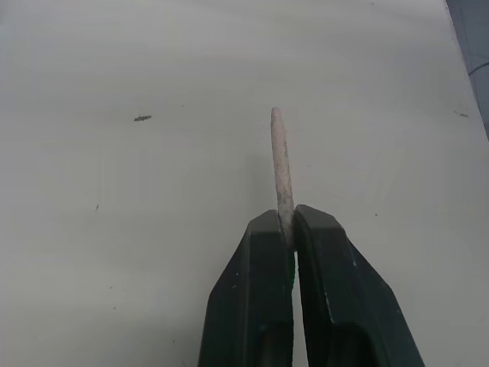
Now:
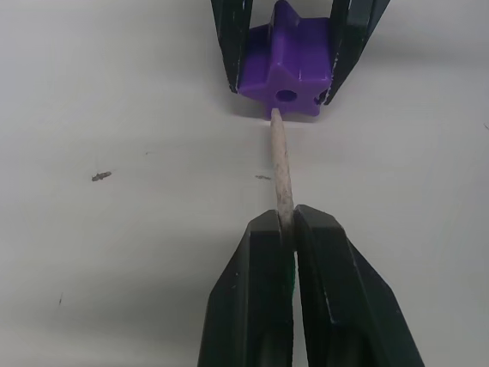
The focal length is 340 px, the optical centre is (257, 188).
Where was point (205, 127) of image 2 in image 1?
[231, 94]
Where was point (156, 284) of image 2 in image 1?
[185, 200]
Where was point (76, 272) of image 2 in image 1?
[113, 187]
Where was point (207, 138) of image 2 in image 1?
[232, 102]
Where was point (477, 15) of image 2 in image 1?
[442, 45]
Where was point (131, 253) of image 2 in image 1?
[164, 176]
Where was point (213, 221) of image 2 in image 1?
[236, 157]
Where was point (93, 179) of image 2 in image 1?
[135, 120]
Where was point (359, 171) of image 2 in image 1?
[356, 134]
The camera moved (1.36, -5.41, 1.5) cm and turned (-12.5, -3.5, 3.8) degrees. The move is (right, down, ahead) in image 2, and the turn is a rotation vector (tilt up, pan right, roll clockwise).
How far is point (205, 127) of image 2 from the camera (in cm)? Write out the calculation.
In image 1: (231, 94)
Lens distortion: small
Corrected for the turn = (231, 94) rotated by (12.5, 3.5, -3.8) degrees = (241, 10)
Shift in y = 10 - 127 = -117 px
Pixels from centre = 10 - 188 = -178 px
Depth = (focal length * move down - pixels from centre * move ahead) / shift = (340 * (-5.41) - (-178) * 1.5) / (-117) = (-1839.4 - (-267)) / (-117) = -1572.4 / (-117) = 13.4 cm
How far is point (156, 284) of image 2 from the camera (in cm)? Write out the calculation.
In image 1: (185, 200)
Lens distortion: small
Corrected for the turn = (185, 200) rotated by (12.5, 3.5, -3.8) degrees = (204, 130)
Shift in y = 130 - 284 = -154 px
Pixels from centre = 130 - 188 = -58 px
Depth = (focal length * move down - pixels from centre * move ahead) / shift = (340 * (-5.41) - (-58) * 1.5) / (-154) = (-1839.4 - (-87)) / (-154) = -1752.4 / (-154) = 11.4 cm
